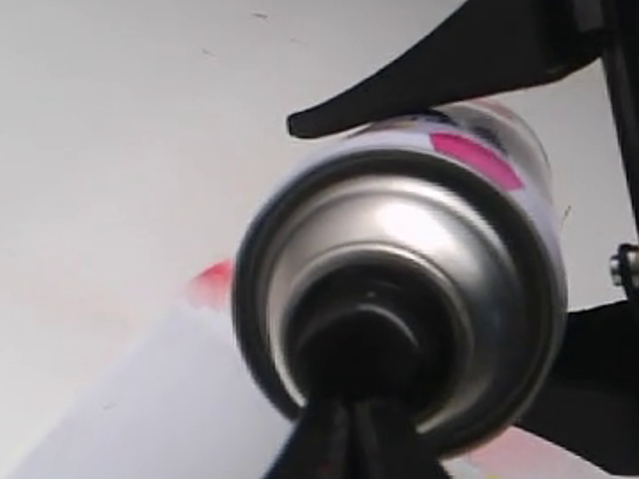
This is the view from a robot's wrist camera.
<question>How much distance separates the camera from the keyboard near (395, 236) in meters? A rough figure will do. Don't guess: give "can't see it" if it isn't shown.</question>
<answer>can't see it</answer>
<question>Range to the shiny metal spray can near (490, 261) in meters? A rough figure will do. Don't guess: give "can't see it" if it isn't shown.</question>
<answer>0.13 metres.</answer>
